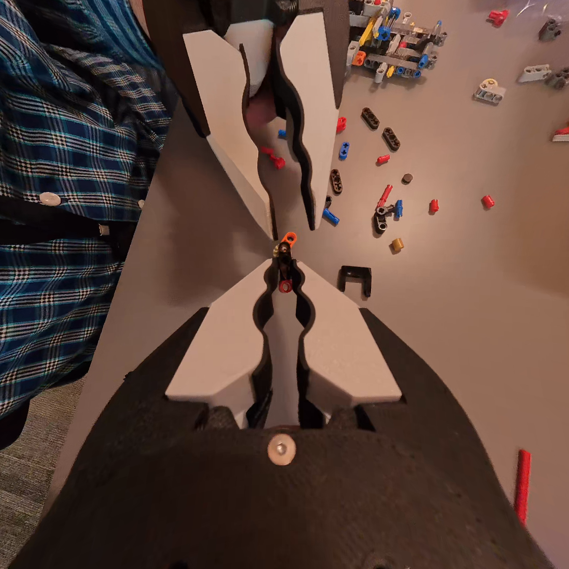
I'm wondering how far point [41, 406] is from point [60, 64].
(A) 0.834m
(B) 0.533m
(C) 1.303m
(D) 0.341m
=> C
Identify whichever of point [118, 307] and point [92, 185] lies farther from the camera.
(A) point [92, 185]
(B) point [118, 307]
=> B
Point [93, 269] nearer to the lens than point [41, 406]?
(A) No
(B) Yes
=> B
